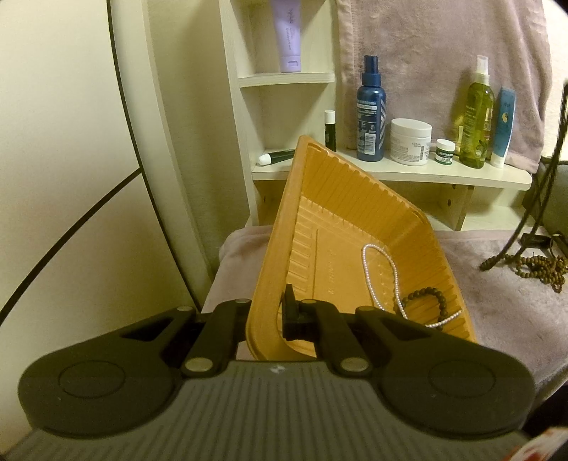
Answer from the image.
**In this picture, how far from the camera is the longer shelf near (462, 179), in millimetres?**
Its depth is about 310mm.

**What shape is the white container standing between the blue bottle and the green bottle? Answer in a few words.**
A short, round cylinder

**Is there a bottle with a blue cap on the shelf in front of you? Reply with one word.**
Yes

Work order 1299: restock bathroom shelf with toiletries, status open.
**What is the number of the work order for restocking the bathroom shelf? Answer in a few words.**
Work order 1299

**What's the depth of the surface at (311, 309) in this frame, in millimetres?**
Roughly 96mm from the viewpoint.

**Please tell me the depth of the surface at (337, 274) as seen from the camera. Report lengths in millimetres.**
Approximately 251mm.

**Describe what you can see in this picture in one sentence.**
A black gripper is in front of a tilted yellow-orange bin holding a beaded white strand and a dark bracelet, with toiletry bottles and a jar on cream shelves behind it and a pinkish-grey cloth hanging at the back.

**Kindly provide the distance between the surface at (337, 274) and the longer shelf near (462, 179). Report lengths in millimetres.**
245mm or so.

